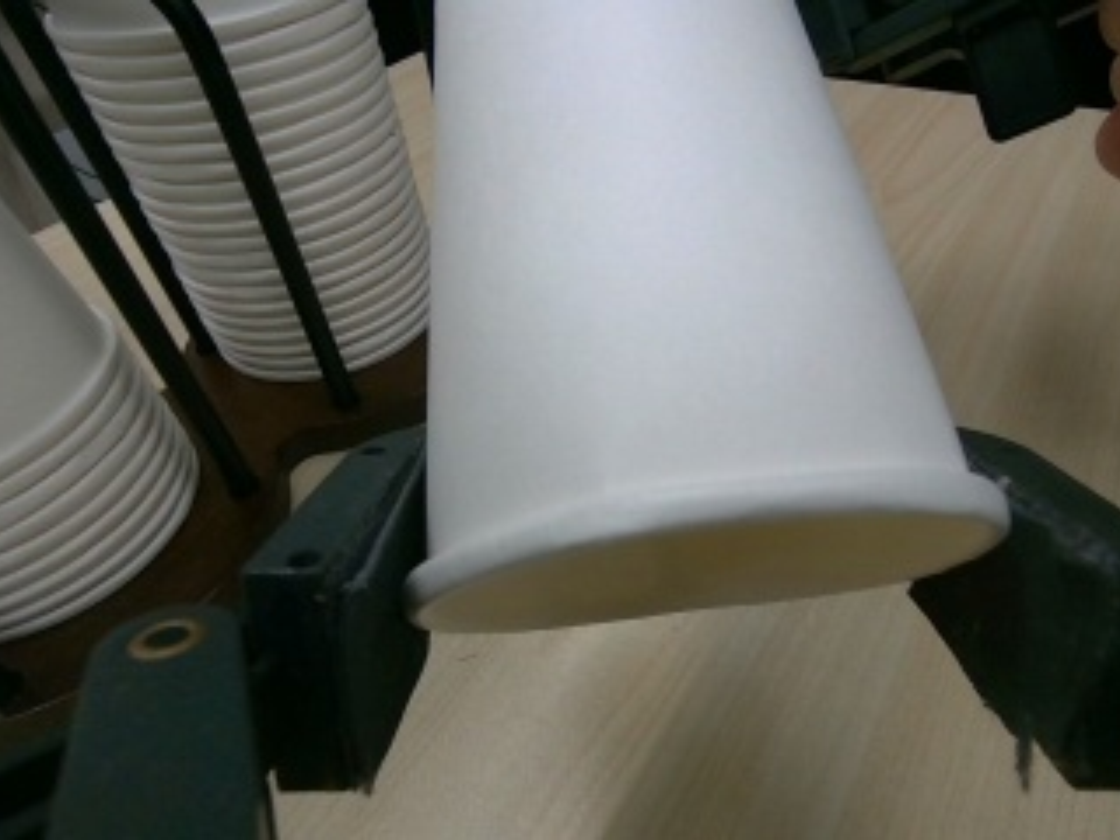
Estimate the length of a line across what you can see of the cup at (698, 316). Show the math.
True size ≈ 4.6 cm
Edge pixels: (432, 316), (911, 316)
Size in pixels = 911 - 432 = 479 px
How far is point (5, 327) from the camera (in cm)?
14.4
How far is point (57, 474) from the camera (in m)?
0.154
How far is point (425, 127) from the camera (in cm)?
39.3
